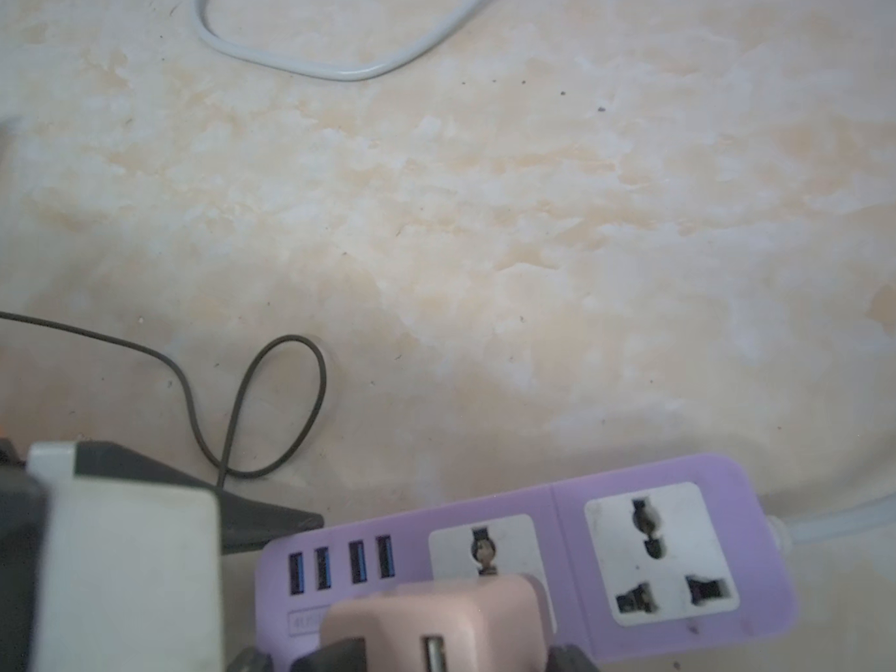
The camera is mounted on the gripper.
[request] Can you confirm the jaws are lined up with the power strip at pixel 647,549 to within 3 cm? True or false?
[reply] false
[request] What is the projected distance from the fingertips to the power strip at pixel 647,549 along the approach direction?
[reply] 27 mm
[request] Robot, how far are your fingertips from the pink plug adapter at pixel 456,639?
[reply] 21 mm
